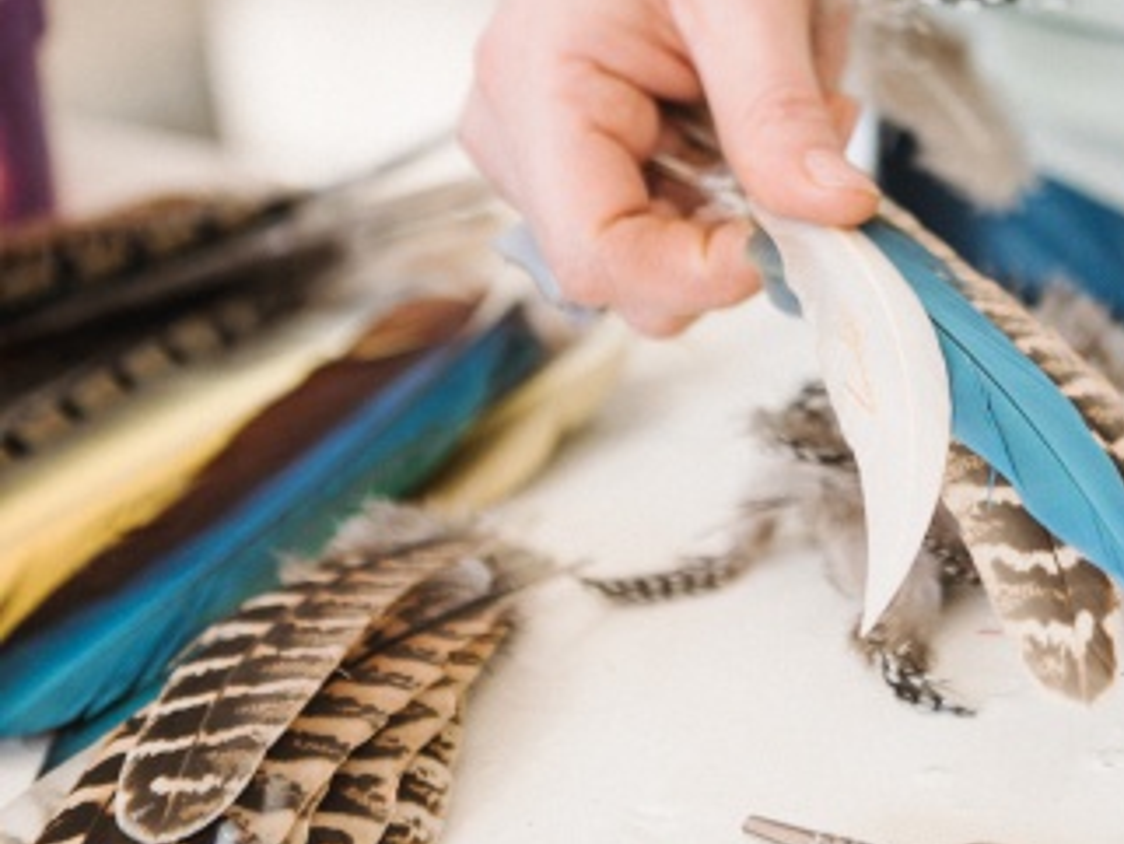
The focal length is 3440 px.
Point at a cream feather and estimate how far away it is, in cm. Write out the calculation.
Location: (873, 386)
Edge pixels: (835, 229), (891, 600)
Apparent size = √((891 − 835)² + (600 − 229)²) = 375 px
True size ≈ 5.9 cm
Depth = focal length × true size / apparent size = 3440 × 5.9 / 375 = 54.1 cm
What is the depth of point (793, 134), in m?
0.584
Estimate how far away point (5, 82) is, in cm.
79.1
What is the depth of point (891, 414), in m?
0.532
